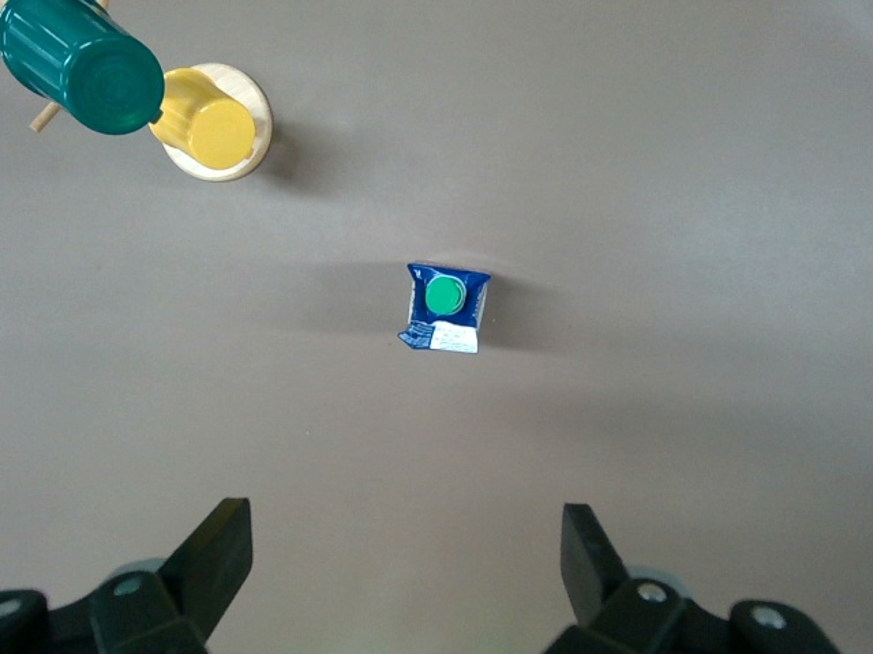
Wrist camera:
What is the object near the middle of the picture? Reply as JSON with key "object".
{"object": "small blue carton with a green cap"}
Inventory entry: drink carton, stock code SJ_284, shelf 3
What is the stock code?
SJ_284
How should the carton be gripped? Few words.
Gently by its sides, without squeezing
what depth is the dark green cup at column 81, row 67 at
12.9 inches
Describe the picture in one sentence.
A small carton with a round cap stands on a plain grey surface, with two cups on a wooden holder at the upper left and black gripper fingers at the bottom.
Before grasping the dark green cup at column 81, row 67, does the gripper need to go left?
Yes
